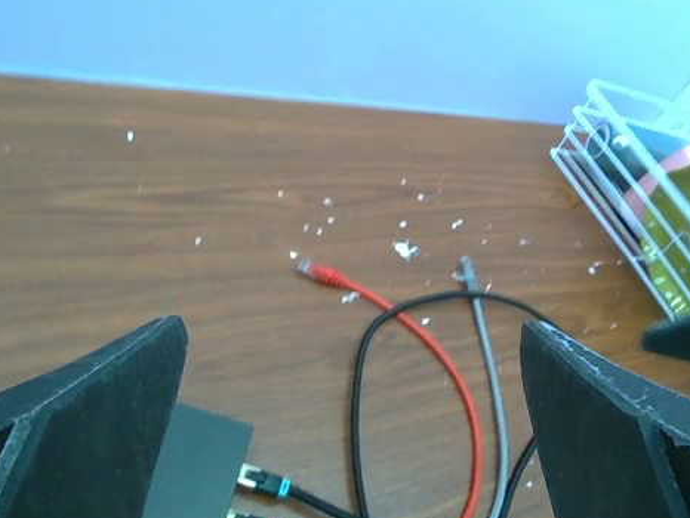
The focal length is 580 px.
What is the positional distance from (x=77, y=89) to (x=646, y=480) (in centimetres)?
60.6

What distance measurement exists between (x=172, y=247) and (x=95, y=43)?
0.760 feet

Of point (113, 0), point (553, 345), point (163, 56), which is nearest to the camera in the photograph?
point (553, 345)

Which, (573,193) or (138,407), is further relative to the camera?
(573,193)

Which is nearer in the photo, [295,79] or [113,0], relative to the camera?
[113,0]

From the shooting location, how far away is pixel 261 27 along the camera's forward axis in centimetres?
59.5

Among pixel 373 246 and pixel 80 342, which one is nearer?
pixel 80 342

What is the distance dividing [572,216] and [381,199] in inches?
10.49

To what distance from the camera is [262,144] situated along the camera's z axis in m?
0.606

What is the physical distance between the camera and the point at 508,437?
1.563ft

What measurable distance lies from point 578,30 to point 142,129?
21.66 inches

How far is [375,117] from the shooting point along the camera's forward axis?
70.3 cm

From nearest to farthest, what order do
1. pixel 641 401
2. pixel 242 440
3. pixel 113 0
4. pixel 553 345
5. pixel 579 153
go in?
pixel 641 401 < pixel 553 345 < pixel 242 440 < pixel 113 0 < pixel 579 153

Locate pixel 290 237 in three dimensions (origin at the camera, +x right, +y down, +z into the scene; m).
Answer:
(-0.049, -0.020, 0.537)

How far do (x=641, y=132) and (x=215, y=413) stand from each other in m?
0.663

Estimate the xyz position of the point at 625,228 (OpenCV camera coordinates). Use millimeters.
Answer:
(349, -38, 693)

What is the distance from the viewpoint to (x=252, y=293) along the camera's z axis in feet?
1.593

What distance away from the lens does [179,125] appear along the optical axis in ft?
1.913

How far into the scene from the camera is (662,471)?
0.075m

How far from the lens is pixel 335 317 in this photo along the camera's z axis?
0.497 metres

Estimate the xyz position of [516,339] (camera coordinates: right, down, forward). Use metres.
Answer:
(0.165, 0.077, 0.549)

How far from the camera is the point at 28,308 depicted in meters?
0.418

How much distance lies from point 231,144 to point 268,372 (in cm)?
25.5
